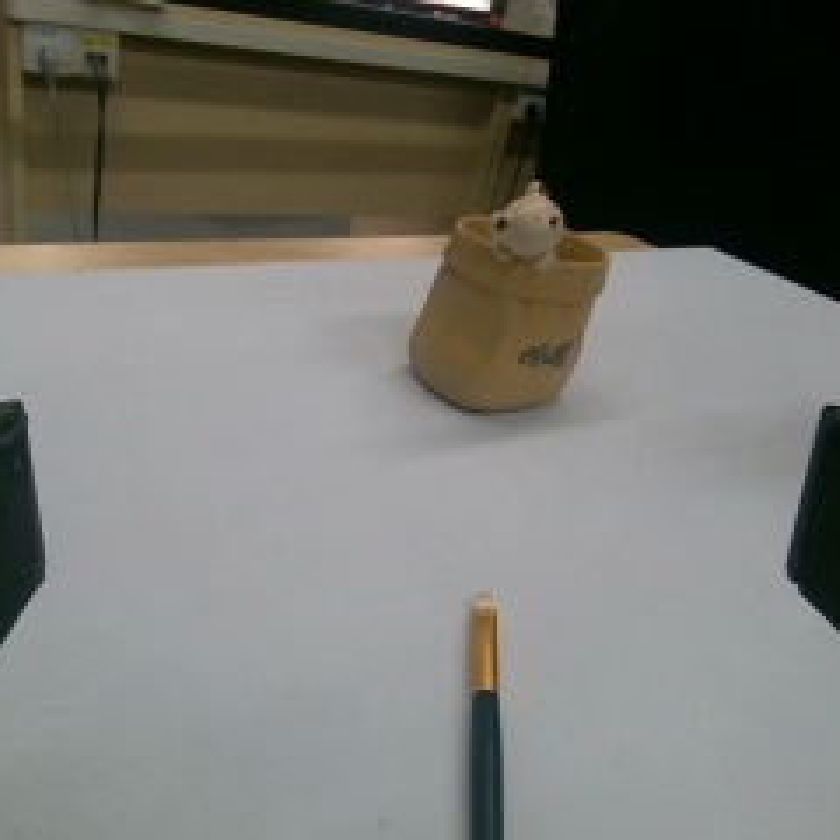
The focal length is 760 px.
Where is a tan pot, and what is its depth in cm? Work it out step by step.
Pixel: (502, 320)
Edges: (432, 289), (583, 344)
Span in the image = √((583 - 432)² + (344 - 289)²) = 161 px
Real span ≈ 7.7 cm
Distance = focal length × real span / span in the image = 760 × 7.7 / 161 = 36.3 cm
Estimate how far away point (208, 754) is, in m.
0.189
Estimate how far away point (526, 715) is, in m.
0.215
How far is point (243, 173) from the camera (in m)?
1.715
